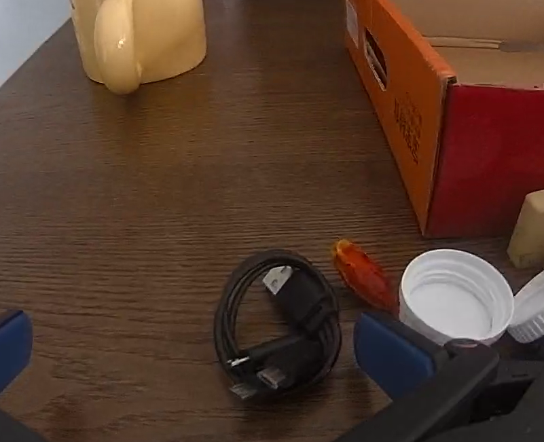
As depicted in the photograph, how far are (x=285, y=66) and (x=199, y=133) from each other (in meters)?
0.102

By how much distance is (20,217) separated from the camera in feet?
0.746

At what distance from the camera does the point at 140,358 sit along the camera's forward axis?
16.7 cm

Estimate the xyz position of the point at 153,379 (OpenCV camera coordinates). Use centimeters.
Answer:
(-3.8, 5.3, 16.0)

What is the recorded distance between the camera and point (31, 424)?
144mm

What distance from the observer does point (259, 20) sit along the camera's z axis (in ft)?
1.416

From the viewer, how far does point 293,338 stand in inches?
6.21

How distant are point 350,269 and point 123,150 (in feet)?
0.502

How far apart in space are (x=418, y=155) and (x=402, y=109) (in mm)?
29

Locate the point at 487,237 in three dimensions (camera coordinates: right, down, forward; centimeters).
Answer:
(9.3, 0.8, 20.4)

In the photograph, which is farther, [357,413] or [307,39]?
[307,39]

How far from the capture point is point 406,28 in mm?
200

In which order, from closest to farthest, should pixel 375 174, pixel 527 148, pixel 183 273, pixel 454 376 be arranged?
pixel 454 376 → pixel 527 148 → pixel 183 273 → pixel 375 174

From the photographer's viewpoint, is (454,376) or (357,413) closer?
(454,376)

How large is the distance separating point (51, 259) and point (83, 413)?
0.081m

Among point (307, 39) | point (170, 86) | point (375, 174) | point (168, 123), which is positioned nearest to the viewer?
point (375, 174)

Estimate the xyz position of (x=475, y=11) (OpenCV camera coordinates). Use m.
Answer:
(0.166, -0.159, 0.354)

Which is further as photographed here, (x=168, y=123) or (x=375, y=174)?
(x=168, y=123)

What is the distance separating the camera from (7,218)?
226 mm

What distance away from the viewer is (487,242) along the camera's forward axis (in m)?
0.202

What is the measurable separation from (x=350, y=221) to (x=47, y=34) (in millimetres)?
628

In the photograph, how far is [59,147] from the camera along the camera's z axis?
10.85 inches

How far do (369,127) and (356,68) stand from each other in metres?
0.083
